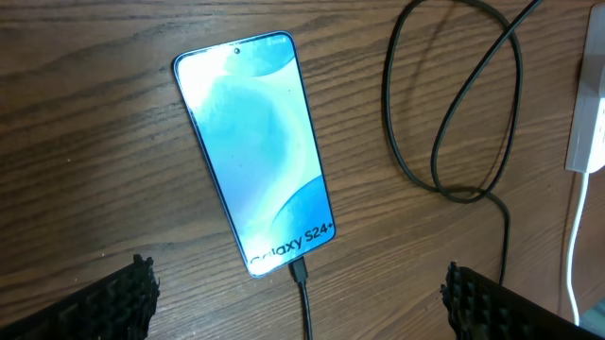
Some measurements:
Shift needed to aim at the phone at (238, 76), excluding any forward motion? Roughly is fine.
4 cm to the left and 4 cm up in the end effector's frame.
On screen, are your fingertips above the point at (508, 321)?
Yes.
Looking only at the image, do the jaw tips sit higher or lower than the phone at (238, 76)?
In the image, the jaw tips appear lower than the phone at (238, 76).
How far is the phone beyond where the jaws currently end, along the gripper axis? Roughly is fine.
Around 12 cm forward.
